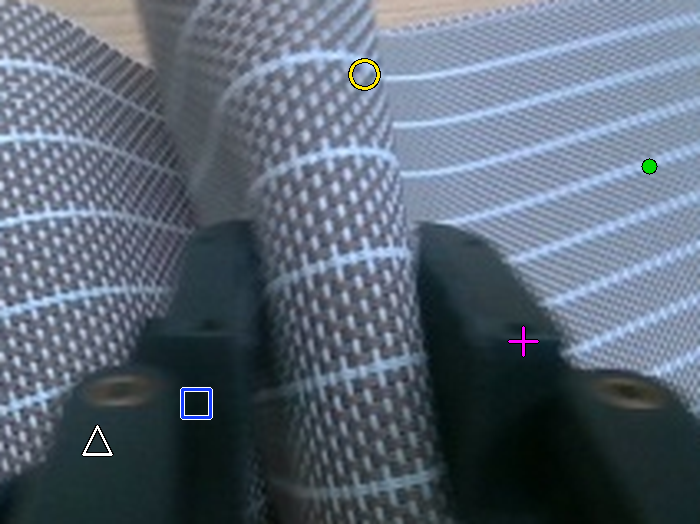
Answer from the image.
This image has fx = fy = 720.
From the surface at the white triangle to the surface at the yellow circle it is 6.0 cm.
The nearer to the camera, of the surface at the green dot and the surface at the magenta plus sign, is the surface at the magenta plus sign.
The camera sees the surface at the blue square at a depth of 7.7 cm.
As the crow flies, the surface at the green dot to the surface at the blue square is 17.3 cm.
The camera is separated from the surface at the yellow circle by 9.9 cm.
